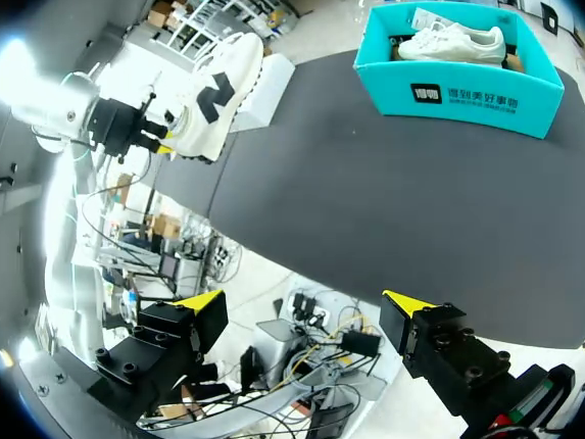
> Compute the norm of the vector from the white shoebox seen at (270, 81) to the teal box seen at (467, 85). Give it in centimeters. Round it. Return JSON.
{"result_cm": 61}
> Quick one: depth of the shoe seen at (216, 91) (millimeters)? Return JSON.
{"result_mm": 321}
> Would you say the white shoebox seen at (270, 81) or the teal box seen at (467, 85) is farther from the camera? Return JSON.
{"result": "white shoebox"}
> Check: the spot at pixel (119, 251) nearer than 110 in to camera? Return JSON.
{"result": true}
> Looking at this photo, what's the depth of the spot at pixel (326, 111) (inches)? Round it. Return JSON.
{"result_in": 21}
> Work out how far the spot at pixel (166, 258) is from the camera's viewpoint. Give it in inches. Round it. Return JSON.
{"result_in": 72}
